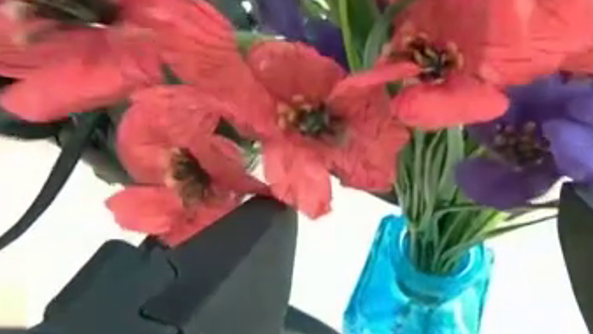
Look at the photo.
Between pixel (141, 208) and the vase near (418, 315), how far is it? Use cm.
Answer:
19.3 cm
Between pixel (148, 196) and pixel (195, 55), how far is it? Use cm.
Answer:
3.0 cm
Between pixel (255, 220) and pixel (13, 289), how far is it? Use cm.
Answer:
35.6 cm
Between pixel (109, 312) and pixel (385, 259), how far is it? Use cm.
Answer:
24.0 cm
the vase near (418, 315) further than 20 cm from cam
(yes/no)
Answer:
yes
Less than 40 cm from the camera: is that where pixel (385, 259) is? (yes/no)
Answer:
yes
